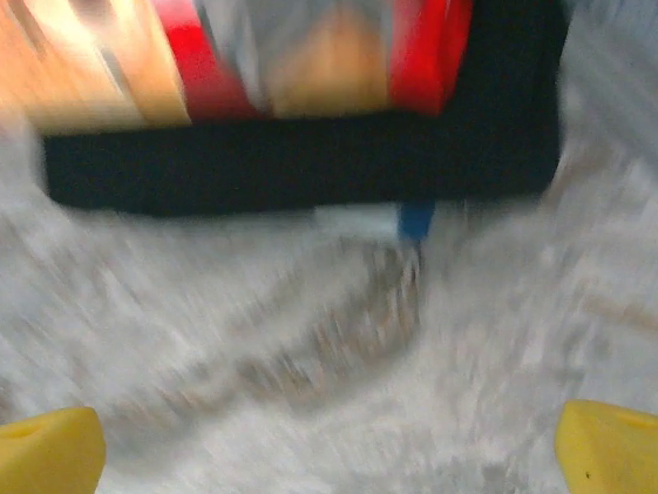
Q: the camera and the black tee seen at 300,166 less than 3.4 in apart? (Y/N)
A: N.
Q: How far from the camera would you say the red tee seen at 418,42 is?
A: The red tee seen at 418,42 lies at roughly 5.9 in from the camera.
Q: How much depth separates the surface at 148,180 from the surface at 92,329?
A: The distance from the camera to the surface at 92,329 exceeds that to the surface at 148,180 by 2.7 in.
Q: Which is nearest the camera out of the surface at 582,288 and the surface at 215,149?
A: In the comparison between the surface at 582,288 and the surface at 215,149, the closer to the camera is the surface at 215,149.
